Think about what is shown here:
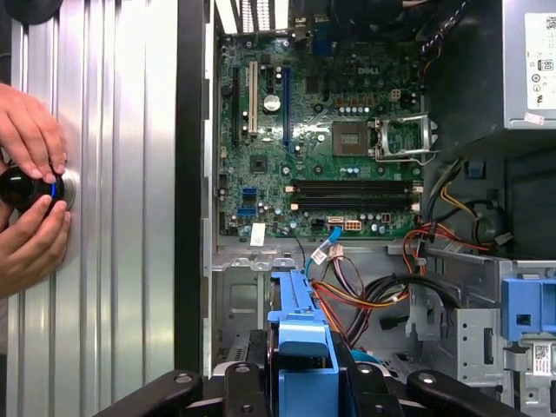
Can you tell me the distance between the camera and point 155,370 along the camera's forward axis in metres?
0.430

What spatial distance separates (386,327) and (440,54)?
12.76 inches

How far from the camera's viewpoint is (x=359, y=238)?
1.378 ft

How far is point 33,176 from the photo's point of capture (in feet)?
1.253

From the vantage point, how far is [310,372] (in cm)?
11.6

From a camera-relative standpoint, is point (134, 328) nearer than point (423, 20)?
No

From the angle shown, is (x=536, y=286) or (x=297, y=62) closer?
(x=536, y=286)

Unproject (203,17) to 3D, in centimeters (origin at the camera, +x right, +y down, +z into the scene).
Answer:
(-5.7, -15.0, 26.1)

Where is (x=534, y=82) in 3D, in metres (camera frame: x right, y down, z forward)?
(0.205, -0.104, 0.272)

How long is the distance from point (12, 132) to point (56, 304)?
0.700 feet

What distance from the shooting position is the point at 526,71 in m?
0.272

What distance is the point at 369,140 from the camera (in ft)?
1.359

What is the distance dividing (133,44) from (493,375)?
0.523 meters

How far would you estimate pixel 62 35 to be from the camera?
43.9 centimetres

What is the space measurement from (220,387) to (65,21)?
1.697ft

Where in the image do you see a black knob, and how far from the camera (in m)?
[27,187], 0.385 m

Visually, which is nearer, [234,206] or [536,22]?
[536,22]

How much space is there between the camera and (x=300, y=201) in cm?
40.6
